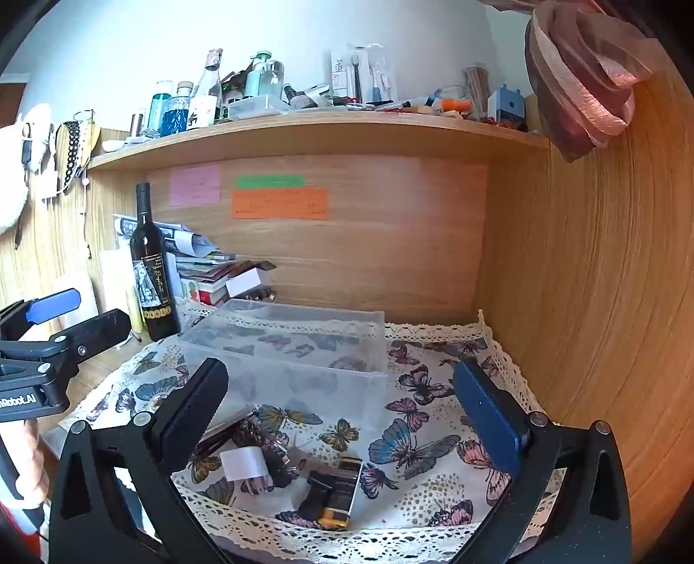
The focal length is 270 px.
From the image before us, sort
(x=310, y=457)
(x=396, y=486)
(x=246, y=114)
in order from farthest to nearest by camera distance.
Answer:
(x=246, y=114) → (x=310, y=457) → (x=396, y=486)

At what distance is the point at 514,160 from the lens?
0.320 meters

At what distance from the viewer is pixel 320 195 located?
1.627 ft

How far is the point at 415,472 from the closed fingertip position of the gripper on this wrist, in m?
0.165

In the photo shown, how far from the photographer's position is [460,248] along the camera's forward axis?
49.5 cm

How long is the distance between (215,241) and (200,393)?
21.35 inches

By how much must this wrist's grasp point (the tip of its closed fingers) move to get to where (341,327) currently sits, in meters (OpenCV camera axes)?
(0.000, 0.037, 0.357)

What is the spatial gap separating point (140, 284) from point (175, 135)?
26.0 centimetres

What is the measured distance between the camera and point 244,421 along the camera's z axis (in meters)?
0.266

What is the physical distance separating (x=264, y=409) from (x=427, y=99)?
0.422 metres

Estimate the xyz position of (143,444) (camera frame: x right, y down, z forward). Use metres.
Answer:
(-0.052, 0.041, 0.047)

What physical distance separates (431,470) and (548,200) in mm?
338

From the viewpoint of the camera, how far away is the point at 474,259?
0.496 meters

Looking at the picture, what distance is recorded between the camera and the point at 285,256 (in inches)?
21.35

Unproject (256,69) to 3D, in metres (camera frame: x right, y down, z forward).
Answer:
(-0.158, -0.406, 0.358)

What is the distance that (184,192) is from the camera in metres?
0.515

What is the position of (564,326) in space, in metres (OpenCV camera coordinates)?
(0.253, 0.043, 0.221)

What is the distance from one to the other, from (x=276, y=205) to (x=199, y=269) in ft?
0.644

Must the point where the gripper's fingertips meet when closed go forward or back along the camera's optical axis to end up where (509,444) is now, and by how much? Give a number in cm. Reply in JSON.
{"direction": "back", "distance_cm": 7.3}

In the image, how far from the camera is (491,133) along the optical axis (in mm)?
239

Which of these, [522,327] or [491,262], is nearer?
[522,327]

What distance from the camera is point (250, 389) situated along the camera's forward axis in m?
0.292

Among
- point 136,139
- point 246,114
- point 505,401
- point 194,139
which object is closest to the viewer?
point 505,401

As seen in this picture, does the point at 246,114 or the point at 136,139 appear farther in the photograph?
the point at 136,139

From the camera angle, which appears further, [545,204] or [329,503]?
[545,204]

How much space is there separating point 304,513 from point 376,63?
0.644m

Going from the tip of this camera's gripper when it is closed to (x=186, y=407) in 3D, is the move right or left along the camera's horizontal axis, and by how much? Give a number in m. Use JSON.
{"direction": "left", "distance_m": 0.049}
